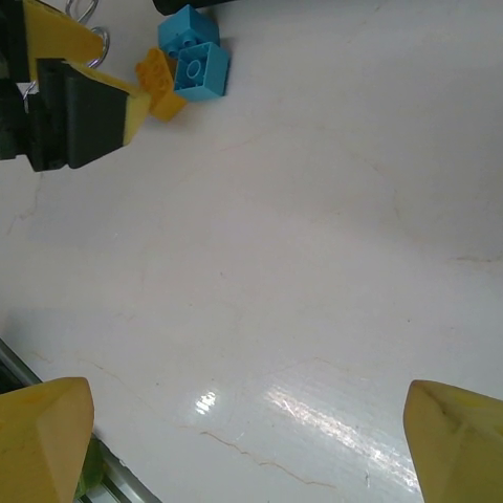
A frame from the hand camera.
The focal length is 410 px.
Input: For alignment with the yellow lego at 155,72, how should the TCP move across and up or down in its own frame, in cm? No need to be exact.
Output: Aligning the claw with the yellow lego at 155,72 in the tool frame takes 7 cm to the left and 5 cm up.
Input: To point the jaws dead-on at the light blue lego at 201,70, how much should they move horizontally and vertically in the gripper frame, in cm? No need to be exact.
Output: You'd move 3 cm to the left and 6 cm up.
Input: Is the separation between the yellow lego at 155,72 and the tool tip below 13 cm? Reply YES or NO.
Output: NO
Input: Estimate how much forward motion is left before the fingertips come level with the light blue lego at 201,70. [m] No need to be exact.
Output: 0.24 m from the fingertips.
